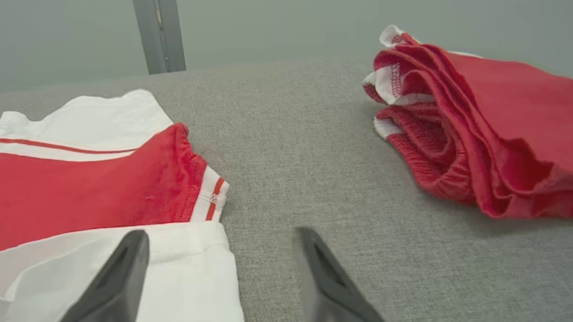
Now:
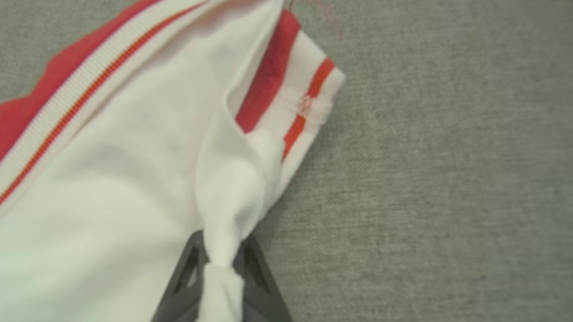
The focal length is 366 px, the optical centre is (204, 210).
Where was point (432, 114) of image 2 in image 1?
[274, 207]
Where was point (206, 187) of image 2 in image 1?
[162, 239]
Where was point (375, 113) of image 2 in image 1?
[248, 207]
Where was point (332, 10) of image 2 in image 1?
[232, 157]
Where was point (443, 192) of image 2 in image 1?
[275, 242]
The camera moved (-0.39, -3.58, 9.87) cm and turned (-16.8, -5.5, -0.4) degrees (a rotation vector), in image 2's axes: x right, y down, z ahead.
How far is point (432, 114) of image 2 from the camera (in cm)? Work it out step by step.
Match in image 1: (274, 207)
Lens distortion: small
Without the rotation = (274, 207) rotated by (16.8, 5.5, 0.4) degrees = (316, 95)
Shift in x = 316 - 432 = -116 px
Pixels from centre = 316 - 204 = 112 px
Depth = (focal length * move right - pixels from centre * move ahead) / shift = (366 * (-0.39) - 112 * 9.87) / (-116) = (-142.74 - 1105.44) / (-116) = -1248.18 / (-116) = 10.8 cm
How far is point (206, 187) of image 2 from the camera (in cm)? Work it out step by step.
Match in image 1: (162, 239)
Lens distortion: small
Without the rotation = (162, 239) rotated by (16.8, 5.5, 0.4) degrees = (197, 130)
Shift in y = 130 - 187 = -57 px
Pixels from centre = 130 - 210 = -80 px
Depth = (focal length * move down - pixels from centre * move ahead) / shift = (366 * (-3.58) - (-80) * 9.87) / (-57) = (-1310.28 - (-789.6)) / (-57) = -520.68 / (-57) = 9.1 cm
